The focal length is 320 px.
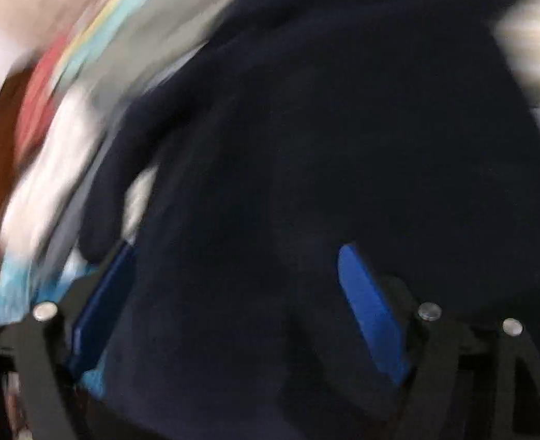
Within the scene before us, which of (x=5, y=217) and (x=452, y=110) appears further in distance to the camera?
(x=5, y=217)

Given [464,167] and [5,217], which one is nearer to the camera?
[464,167]

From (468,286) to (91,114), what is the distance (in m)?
0.759

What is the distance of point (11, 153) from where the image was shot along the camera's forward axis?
1041mm

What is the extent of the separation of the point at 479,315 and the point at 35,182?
0.946 meters

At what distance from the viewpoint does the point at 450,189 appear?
19.6 cm

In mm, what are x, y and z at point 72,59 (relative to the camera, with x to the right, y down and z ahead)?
(-646, -511, 811)

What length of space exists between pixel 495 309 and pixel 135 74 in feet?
2.596

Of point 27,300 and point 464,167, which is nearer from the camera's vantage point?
point 464,167

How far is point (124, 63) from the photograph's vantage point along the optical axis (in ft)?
2.228

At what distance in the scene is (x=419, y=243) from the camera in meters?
0.200

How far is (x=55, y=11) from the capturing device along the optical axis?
103.9 centimetres

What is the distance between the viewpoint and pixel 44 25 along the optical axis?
3.549 feet

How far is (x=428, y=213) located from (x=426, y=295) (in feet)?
0.181

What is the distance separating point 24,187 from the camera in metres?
0.733

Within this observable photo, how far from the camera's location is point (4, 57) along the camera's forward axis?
104.3 cm

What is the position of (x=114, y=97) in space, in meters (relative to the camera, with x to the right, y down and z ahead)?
(-0.382, -0.295, 0.683)
